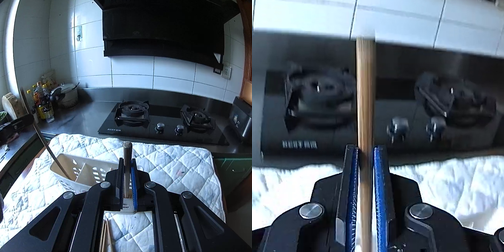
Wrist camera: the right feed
(1) Depth reading at the wooden chopstick near <365, 97> in centimeters? Leave out the unit.
Solution: 11.2
(2) Measure the straight-line distance from the wooden chopstick near <365, 97> to the spot at <432, 20>. Use centimeters. Leave out the unit.
Solution: 97.5
(3) If you stretched a string from the spot at <260, 147> straight to the spot at <500, 157>, how long would it be in centimeters? Leave out the unit.
Solution: 52.8
(4) From the camera's viewpoint, is the spot at <470, 104> closer in than the spot at <305, 123>?
Solution: no
(5) Tell me the distance from the camera to the spot at <432, 20>. Use centimeters. Leave out the unit.
Solution: 99.0
(6) Along the viewing direction, how far away is the spot at <500, 157> in centimeters? Leave out the unit.
Solution: 63.6
(7) How far away does the spot at <467, 177> sit from the point where this was shot in centimeters? Leave out the unit.
Solution: 55.4
